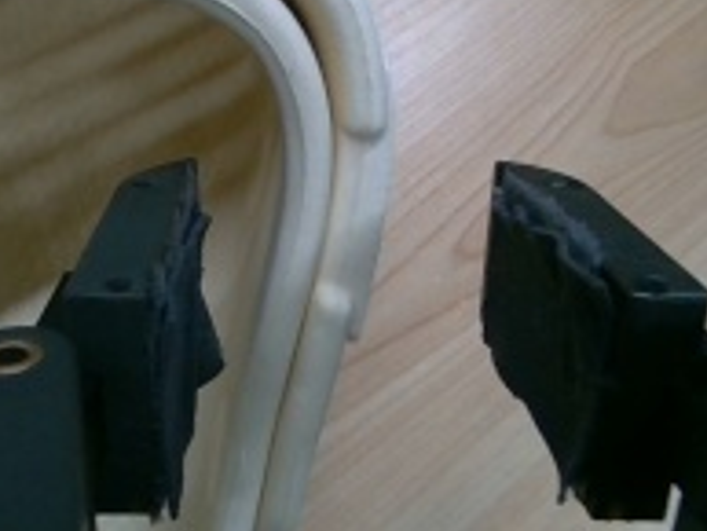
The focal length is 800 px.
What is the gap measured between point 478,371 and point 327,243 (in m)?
0.078

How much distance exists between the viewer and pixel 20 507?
5.5 cm

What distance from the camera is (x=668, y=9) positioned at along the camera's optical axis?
23.7 cm

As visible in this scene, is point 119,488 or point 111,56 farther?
point 111,56

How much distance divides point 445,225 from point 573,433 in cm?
11.4

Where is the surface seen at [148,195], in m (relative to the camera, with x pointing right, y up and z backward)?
(-0.025, 0.009, -0.096)

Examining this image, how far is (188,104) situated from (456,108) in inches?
2.73

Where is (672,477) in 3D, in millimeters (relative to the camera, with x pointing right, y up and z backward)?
(31, -21, -84)

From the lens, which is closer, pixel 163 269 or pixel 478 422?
pixel 163 269

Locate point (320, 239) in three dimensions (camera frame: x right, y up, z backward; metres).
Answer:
(-0.005, 0.004, -0.122)

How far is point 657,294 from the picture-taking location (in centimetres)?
7.6

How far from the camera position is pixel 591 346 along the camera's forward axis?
82 mm

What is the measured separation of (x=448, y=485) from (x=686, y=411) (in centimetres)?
10.5

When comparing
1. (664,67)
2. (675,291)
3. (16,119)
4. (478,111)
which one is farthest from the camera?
(664,67)

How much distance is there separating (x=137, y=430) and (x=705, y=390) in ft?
0.176

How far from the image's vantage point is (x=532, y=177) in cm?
10.4

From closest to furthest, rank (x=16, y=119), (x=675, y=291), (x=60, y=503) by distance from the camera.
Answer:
(x=60, y=503), (x=675, y=291), (x=16, y=119)

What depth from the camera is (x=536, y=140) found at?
0.211 m

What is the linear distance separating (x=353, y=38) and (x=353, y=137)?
0.048ft

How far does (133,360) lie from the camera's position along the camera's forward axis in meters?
0.075

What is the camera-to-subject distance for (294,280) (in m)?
0.122

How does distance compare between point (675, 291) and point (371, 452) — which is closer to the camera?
point (675, 291)

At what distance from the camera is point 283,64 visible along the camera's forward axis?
114 mm
